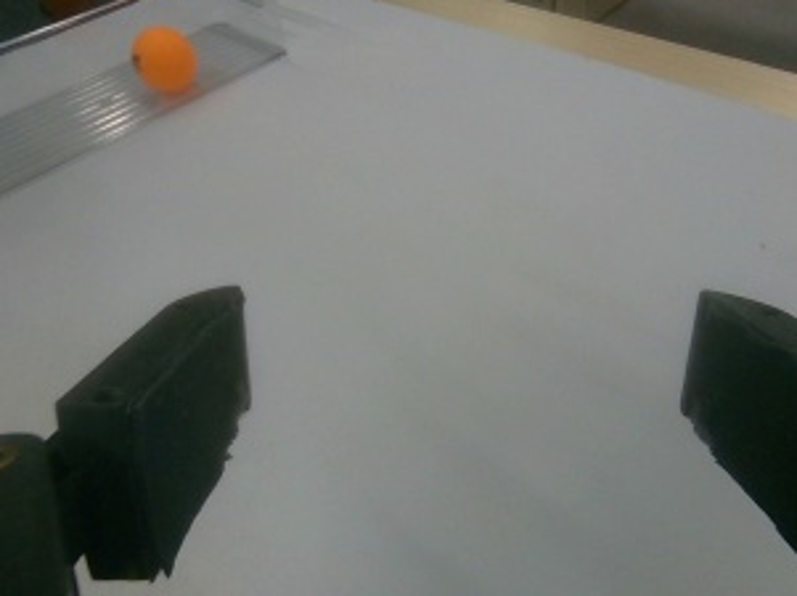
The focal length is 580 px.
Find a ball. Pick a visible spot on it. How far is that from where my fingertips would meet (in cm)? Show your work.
Where the fingertips would meet: pixel (457, 311), depth: about 11.2 cm
Ball: pixel (168, 59), depth: about 37.0 cm
Forward = object depth - fingertip depth = 37.0 - 11.2 = 25.8 cm
Right of the fingertips: about -16.6 cm
Down from the fingertips: about -14.7 cm
Straight-line distance = sqrt(forward^2 + right^2 + down^2) = sqrt(25.8^2 + (-16.6)^2 + (-14.7)^2) = 34.0 cm
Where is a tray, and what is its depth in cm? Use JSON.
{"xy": [22, 125], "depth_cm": 38.1}
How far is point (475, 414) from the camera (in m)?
0.215
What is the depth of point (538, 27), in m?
0.474
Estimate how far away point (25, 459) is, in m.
0.060
